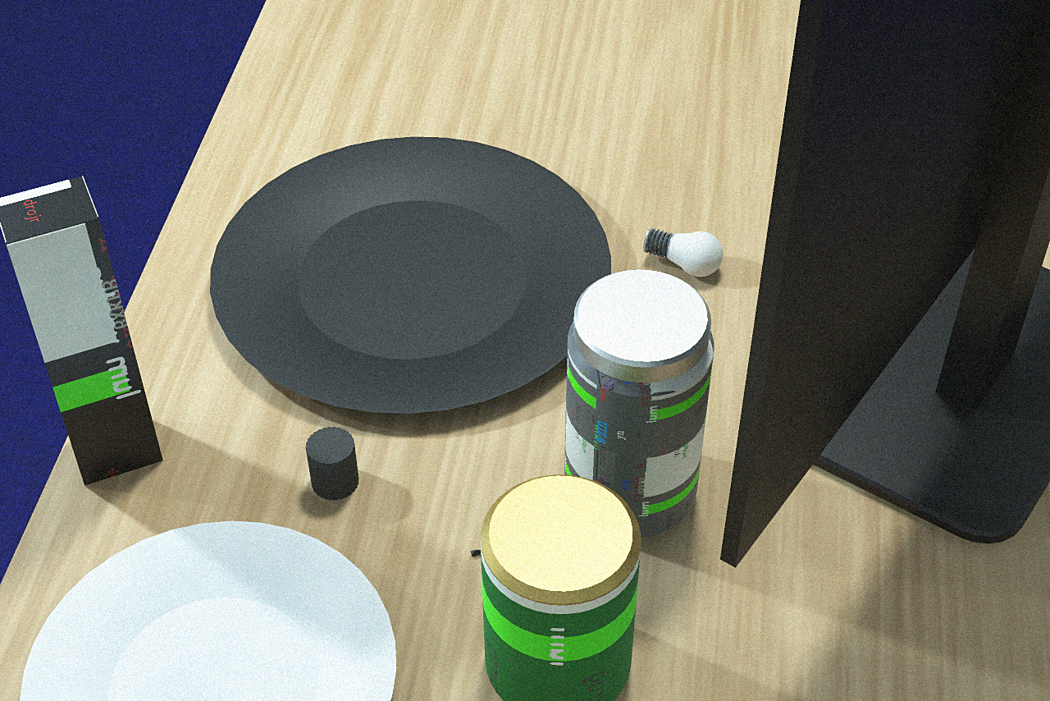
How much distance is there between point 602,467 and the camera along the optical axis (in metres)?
0.821

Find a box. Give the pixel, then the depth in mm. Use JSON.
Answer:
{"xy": [80, 327], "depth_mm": 810}

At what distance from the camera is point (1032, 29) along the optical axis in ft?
2.436

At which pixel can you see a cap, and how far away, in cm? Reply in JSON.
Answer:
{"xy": [332, 463], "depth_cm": 85.9}

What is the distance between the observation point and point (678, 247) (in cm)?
99.1

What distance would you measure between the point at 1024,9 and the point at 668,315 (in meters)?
0.217

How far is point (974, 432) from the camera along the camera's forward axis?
0.902m

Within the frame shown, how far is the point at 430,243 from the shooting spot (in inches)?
40.18

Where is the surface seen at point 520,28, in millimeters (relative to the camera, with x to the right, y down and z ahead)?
(-3, -241, 1190)

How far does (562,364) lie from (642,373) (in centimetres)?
18.9

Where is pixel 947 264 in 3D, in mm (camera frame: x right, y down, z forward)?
(215, -44, 809)

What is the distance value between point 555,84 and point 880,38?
0.603 meters

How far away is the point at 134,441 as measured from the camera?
2.891 ft

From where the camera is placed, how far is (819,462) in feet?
2.925

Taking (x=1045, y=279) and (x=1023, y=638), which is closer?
(x=1023, y=638)

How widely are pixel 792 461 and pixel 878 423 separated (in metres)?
0.214

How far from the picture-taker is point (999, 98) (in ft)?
2.449

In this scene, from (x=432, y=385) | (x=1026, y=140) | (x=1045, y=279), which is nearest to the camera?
(x=1026, y=140)
